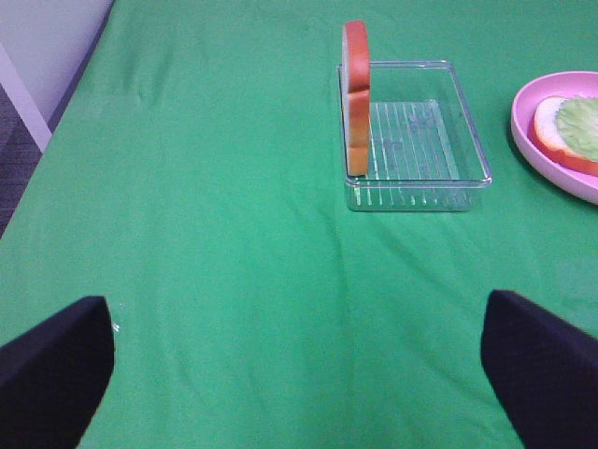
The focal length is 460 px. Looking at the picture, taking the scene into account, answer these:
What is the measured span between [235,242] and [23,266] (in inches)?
7.52

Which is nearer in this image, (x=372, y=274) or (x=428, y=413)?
(x=428, y=413)

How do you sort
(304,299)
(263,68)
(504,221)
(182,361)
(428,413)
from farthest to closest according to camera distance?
(263,68), (504,221), (304,299), (182,361), (428,413)

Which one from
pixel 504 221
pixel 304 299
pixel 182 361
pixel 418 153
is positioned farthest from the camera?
pixel 418 153

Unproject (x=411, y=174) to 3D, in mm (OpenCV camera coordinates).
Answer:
(122, -32, 492)

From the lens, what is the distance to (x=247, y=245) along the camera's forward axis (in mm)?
434

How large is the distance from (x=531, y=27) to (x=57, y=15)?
651mm

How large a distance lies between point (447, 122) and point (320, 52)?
0.688 feet

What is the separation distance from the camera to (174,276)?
0.414 metres

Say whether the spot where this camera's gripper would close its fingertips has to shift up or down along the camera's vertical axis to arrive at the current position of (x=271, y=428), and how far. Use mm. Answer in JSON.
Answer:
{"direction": "down", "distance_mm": 129}

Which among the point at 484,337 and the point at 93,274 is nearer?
the point at 484,337

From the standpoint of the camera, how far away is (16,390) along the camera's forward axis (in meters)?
0.081

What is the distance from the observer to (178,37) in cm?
66.9

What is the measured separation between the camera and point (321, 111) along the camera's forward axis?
0.561m

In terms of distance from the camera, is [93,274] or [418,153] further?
[418,153]

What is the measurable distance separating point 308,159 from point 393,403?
0.263m

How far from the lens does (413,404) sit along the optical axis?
34.3cm

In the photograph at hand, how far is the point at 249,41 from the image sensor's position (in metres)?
0.662

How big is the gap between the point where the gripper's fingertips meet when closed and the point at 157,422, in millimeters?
270

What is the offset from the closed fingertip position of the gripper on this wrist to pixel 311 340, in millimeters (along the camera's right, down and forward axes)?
(12, 79, 254)

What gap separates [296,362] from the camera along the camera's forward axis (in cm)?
36.3

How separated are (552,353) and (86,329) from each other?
0.327 feet

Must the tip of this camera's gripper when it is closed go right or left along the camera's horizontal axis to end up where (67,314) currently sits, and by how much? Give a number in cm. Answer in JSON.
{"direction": "left", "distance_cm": 5.1}

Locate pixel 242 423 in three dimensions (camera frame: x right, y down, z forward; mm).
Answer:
(-40, 158, 336)

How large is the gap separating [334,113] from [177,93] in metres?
0.202

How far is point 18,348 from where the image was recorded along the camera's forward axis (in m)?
0.090

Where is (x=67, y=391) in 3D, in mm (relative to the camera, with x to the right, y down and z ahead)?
(-49, 40, 99)
